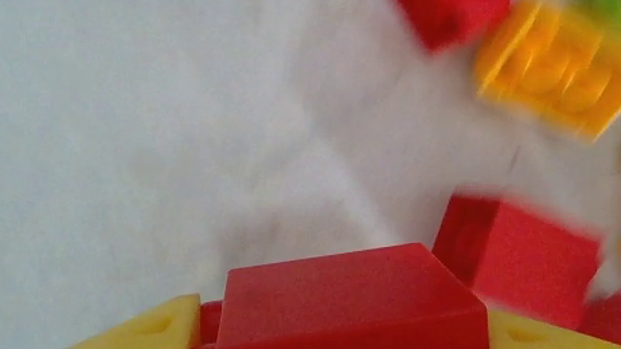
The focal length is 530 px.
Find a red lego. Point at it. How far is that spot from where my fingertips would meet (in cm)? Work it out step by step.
Where the fingertips would meet: pixel (346, 335), depth ~ 9.3 cm
Red lego: pixel (518, 258), depth ~ 15.4 cm
Ahead = object depth - fingertip depth = 15.4 - 9.3 = 6.1 cm
Right of the fingertips ~ 5.1 cm
Down from the fingertips ~ 0.1 cm
Total distance = sqrt(ahead**2 + right**2 + down**2) = sqrt(6.1**2 + 5.1**2 + 0.1**2) = 8.0 cm
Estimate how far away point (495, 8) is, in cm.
15.6
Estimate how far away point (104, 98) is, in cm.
15.6
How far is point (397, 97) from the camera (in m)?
0.180
